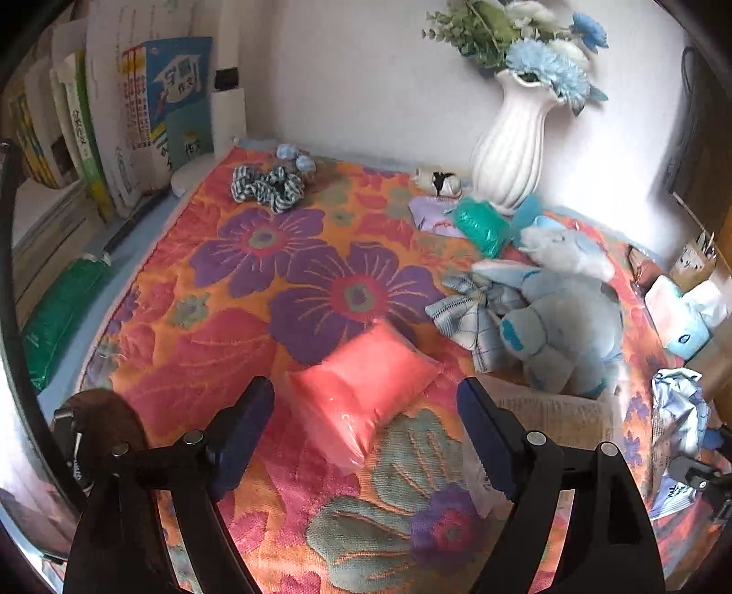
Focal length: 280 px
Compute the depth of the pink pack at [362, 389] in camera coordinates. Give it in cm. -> 12.2
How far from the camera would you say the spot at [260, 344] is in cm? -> 15.0
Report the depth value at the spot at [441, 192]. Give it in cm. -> 28.7
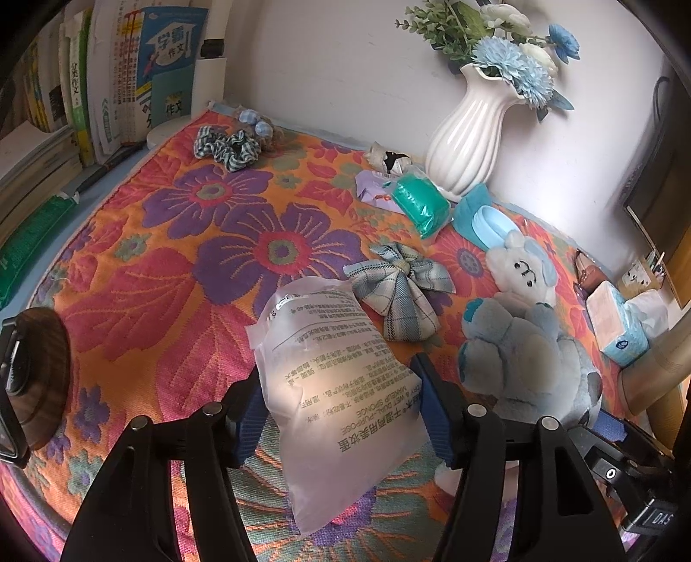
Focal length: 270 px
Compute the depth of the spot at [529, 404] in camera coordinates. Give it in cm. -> 10.7
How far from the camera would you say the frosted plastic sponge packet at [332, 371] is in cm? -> 8.4
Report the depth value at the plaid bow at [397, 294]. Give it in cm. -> 15.7
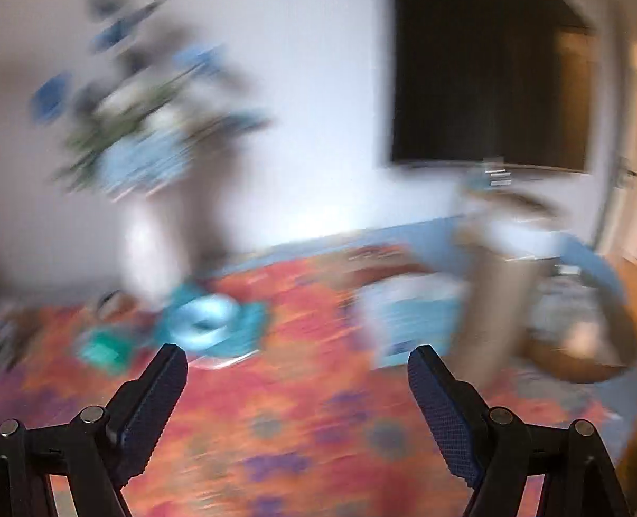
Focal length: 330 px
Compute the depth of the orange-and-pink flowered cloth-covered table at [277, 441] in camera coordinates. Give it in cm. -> 24.5
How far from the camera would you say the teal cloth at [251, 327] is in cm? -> 36.2
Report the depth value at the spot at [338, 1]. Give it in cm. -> 41.9
